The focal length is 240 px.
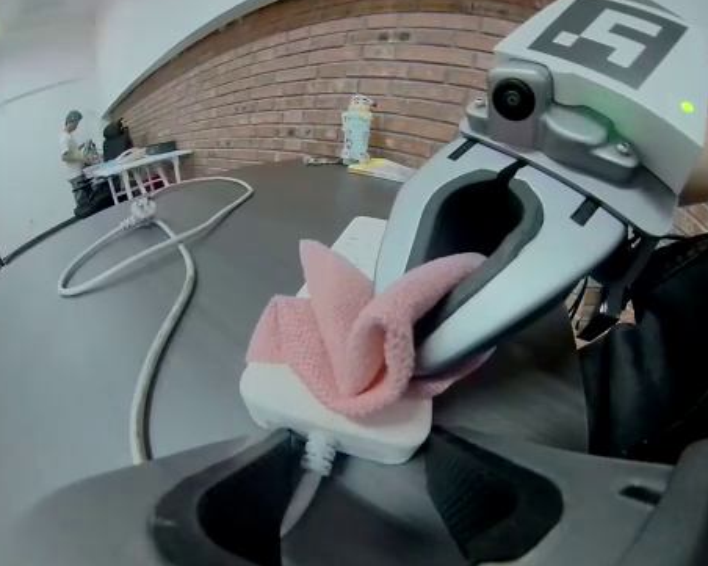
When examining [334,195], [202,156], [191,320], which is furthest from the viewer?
[202,156]

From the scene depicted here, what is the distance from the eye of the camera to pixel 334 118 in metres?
0.843

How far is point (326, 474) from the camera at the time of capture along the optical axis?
0.078 meters

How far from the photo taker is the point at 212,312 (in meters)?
0.164

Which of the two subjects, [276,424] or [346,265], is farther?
[346,265]

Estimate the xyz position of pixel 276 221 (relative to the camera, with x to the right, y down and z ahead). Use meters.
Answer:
(-0.105, -0.084, 0.314)

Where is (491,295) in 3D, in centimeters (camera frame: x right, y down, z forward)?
(5.9, 0.4, 9.3)

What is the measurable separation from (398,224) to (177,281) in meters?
0.199

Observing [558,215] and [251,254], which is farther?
[251,254]

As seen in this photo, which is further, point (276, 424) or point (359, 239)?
point (359, 239)

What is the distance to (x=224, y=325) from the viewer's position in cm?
15.5

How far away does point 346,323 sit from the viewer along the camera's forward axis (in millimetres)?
107

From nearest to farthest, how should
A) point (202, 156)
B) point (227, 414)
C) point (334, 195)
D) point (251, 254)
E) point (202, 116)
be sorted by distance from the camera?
point (227, 414)
point (251, 254)
point (334, 195)
point (202, 116)
point (202, 156)

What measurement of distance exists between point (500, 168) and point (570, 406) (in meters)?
0.164

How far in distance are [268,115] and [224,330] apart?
122.7 cm

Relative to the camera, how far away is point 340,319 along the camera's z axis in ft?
0.354

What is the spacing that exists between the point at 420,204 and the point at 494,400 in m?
0.124

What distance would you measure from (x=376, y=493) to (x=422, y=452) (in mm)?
30

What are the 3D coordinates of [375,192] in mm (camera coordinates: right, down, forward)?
(44, -193, 492)

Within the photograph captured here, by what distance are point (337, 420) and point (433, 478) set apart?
4.1 cm

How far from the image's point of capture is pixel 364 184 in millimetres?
548

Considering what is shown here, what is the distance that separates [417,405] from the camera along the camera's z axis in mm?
100

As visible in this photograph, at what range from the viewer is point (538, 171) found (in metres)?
0.101
